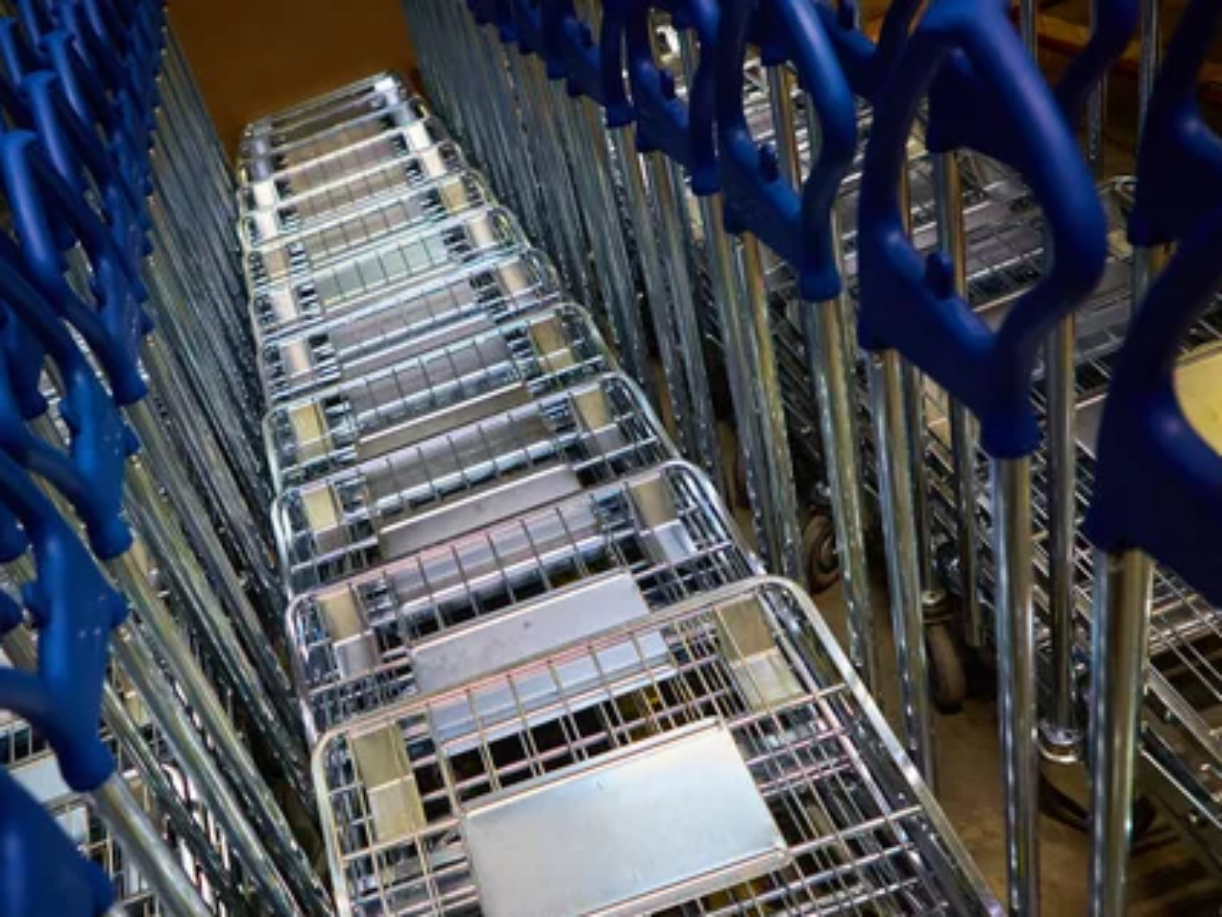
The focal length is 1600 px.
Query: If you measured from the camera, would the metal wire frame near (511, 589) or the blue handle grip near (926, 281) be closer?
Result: The blue handle grip, it seems.
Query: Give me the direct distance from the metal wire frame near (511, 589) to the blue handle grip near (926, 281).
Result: Roughly 0.677 meters.
